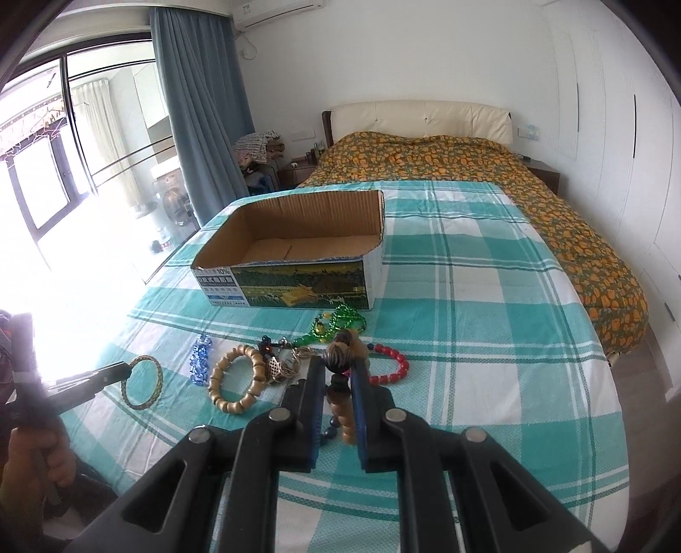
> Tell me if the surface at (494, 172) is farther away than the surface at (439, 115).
no
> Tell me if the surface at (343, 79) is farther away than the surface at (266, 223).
yes
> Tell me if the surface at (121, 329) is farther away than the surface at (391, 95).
no
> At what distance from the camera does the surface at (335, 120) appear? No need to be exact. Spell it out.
one hundred ninety-eight centimetres
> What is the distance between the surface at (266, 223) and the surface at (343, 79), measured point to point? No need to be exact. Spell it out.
two hundred twenty-two centimetres
